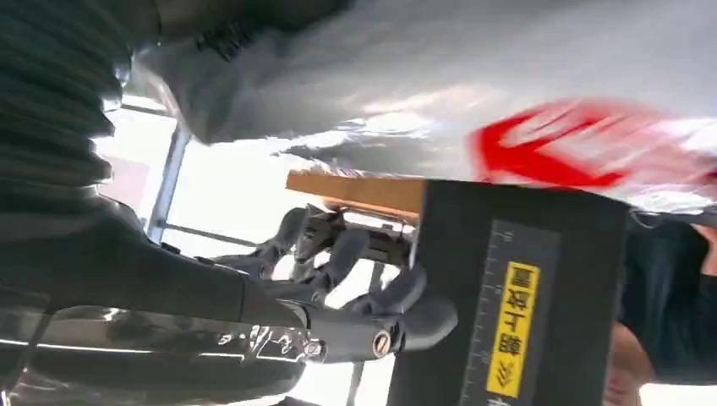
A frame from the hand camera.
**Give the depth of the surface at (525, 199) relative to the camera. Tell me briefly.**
265mm.

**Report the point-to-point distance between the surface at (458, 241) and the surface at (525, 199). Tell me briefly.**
About 57mm, straight-line.

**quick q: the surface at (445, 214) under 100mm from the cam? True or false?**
false

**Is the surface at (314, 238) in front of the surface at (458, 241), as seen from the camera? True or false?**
false

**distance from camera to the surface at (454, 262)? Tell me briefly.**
About 267mm from the camera.

